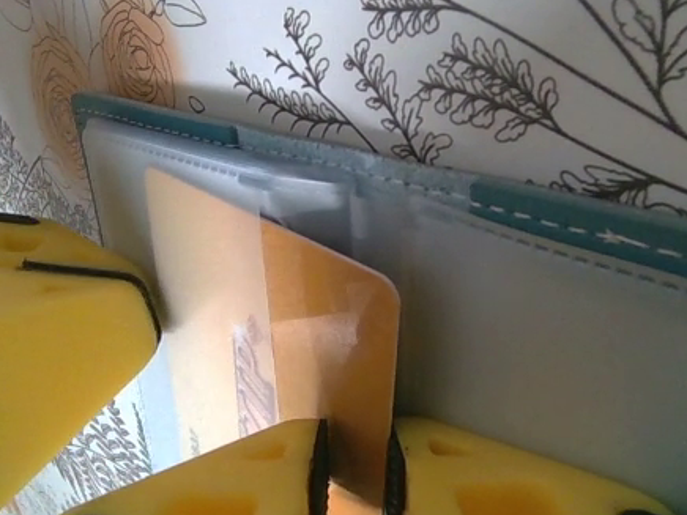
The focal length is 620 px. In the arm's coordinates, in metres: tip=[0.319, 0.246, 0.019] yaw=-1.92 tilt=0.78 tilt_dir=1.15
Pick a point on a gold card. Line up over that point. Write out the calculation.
Gold card: pixel (315, 322)
Spot straight below the gripper: (359, 444)
Gap right in the picture: about -0.009 m
Gap up in the picture: about 0.018 m
Picture right, in the arm's axes = (cos(yaw), sin(yaw)) = (cos(-1.92), sin(-1.92)) = (-0.342, -0.940)
Picture up, in the arm's axes = (-sin(yaw), cos(yaw)) = (0.940, -0.342)
Move = gap right * picture right + gap up * picture up = -0.009 * (-0.342, -0.940) + 0.018 * (0.940, -0.342) = (0.020, 0.002) m
New position = tip + move = (0.319, 0.246) + (0.020, 0.002) = (0.339, 0.248) m
Length of the move = sqrt(0.020^2 + 0.002^2) = 0.02010 m
Lined up already (within 0.02 m)? 0.02010 >= 0.02, so no
